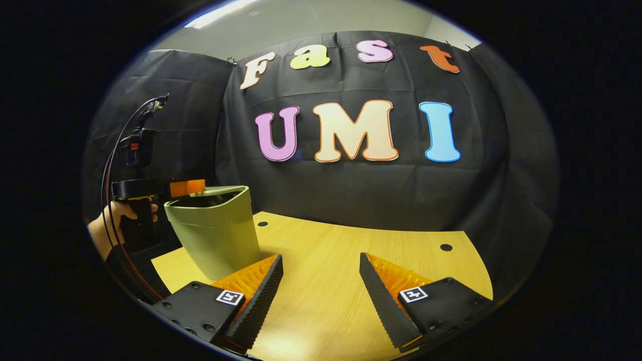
**Question:** Where in the image can you see a wooden table? Not visible? Then just say "missing".
**Answer:** (x=340, y=271)

**Question:** Report the depth value at point (x=368, y=140).
**Answer:** 62.7 centimetres

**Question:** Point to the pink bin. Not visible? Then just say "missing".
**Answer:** missing

